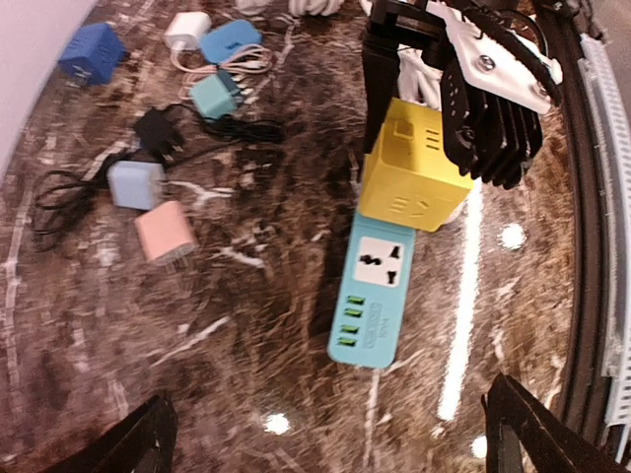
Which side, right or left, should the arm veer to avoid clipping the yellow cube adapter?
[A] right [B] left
[B]
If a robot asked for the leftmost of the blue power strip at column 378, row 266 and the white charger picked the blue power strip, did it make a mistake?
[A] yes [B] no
[A]
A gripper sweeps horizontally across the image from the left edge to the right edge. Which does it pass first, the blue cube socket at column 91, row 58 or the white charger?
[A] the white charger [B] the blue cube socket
[B]
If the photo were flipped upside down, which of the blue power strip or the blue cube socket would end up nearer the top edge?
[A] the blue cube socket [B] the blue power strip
[B]
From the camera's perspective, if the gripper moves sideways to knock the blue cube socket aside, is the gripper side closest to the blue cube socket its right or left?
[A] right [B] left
[B]
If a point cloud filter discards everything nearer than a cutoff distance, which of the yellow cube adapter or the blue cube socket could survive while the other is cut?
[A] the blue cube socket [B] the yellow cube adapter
[A]
